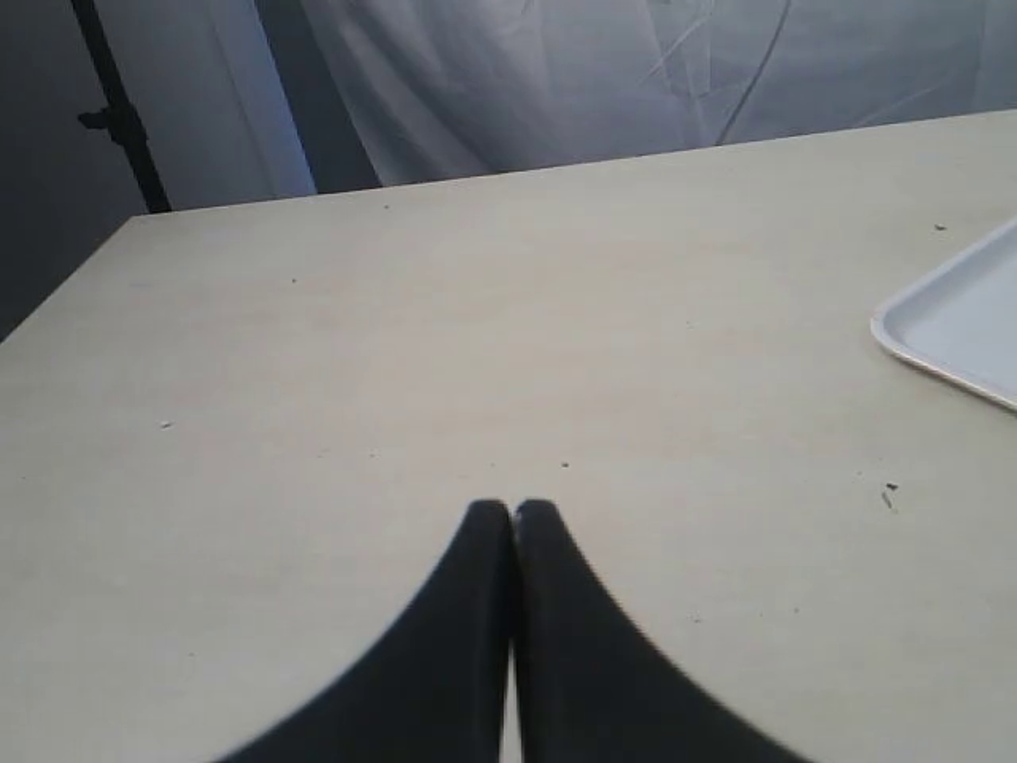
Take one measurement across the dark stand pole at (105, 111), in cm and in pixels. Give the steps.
Real span ≈ 5.5 cm
Edge pixels: (80, 122), (128, 102)
Span in pixels = √((128 - 80)² + (122 - 102)²) = 52 px
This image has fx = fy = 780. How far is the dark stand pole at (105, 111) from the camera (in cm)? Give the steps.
Depth = focal length · real span / span in pixels = 780 · 5.5 / 52 = 82.5 cm
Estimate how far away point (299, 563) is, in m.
0.347
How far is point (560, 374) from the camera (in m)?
0.429
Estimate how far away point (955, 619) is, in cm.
27.9
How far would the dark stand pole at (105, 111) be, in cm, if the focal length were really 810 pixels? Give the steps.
Depth = focal length · real span / span in pixels = 810 · 5.5 / 52 = 85.7 cm
